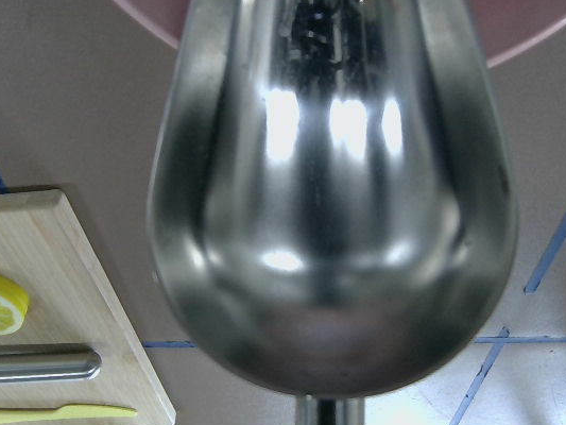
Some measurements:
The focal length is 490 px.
Question: how much further back is the point at (83, 62) compared to the point at (294, 303)
Answer: About 139 millimetres.

Question: what depth is the point at (563, 60) at
Answer: About 270 millimetres.

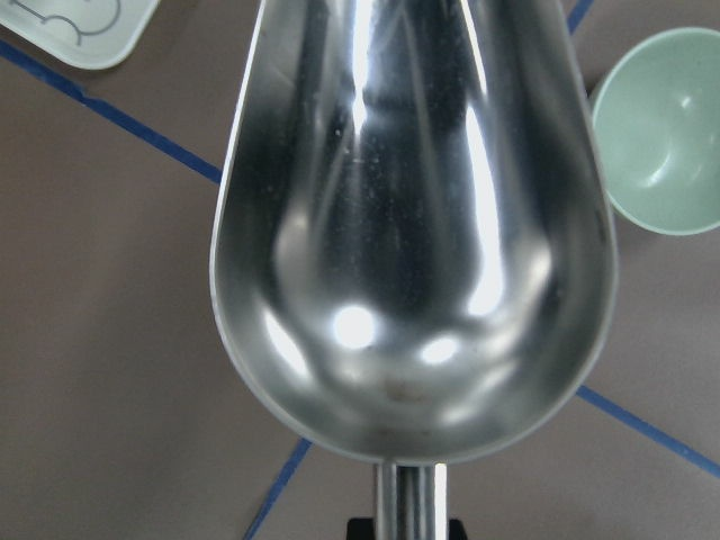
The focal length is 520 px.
Question: what depth is the point at (551, 159) at
Answer: About 164 millimetres.

